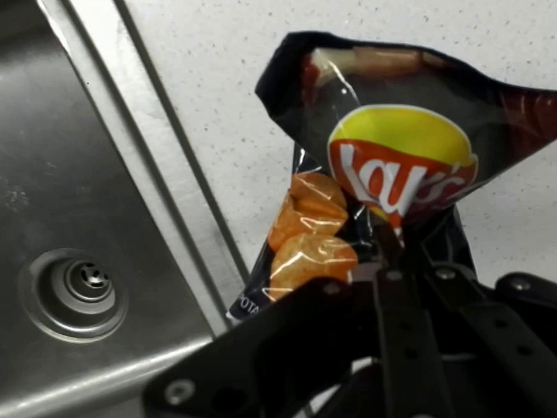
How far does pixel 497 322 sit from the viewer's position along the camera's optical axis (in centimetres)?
9.4

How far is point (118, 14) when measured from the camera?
304mm

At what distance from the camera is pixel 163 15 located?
30.6 centimetres

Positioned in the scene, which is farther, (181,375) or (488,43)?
(488,43)

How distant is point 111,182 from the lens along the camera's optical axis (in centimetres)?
47.8

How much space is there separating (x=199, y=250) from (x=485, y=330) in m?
0.283

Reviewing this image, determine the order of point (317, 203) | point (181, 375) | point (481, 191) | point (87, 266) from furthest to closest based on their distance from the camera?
point (87, 266)
point (481, 191)
point (317, 203)
point (181, 375)

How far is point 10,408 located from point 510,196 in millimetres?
593

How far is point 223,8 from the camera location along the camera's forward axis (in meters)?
0.303

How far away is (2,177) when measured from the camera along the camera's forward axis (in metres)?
0.481

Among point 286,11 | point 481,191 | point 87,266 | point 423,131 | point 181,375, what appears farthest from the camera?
point 87,266

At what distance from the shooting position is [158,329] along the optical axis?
529 millimetres

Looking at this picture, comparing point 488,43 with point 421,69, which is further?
point 488,43

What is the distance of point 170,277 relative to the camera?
1.668ft

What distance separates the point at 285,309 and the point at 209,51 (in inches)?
9.65

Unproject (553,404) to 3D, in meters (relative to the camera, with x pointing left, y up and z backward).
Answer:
(-0.044, -0.032, -0.070)

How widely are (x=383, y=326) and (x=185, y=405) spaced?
0.136ft

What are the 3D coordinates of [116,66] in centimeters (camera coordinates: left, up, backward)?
(10.9, 9.7, -31.5)

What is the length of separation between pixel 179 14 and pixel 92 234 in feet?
0.925

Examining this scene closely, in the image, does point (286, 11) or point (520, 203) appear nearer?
point (286, 11)

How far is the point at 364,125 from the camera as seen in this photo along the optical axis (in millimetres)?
144

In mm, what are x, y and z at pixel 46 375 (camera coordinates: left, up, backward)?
(271, -196, -555)

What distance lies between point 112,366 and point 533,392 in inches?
21.64
